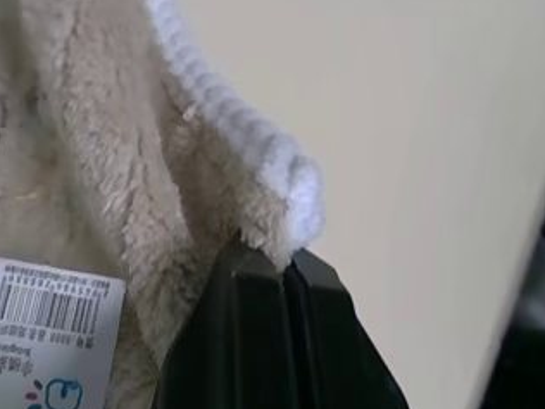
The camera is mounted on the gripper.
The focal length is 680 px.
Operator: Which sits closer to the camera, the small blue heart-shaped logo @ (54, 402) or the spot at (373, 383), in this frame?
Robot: spot at (373, 383)
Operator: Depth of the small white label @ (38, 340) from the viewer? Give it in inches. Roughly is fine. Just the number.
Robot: 5
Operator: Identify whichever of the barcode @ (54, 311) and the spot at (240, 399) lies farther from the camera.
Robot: barcode @ (54, 311)
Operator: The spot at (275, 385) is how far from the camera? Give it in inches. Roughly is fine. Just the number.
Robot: 4
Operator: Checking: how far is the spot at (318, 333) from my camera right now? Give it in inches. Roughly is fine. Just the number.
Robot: 4
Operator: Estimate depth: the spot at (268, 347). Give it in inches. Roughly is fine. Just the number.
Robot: 4
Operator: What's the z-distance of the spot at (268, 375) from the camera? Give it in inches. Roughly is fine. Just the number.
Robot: 4
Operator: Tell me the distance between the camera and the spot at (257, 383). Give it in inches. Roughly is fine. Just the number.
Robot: 4
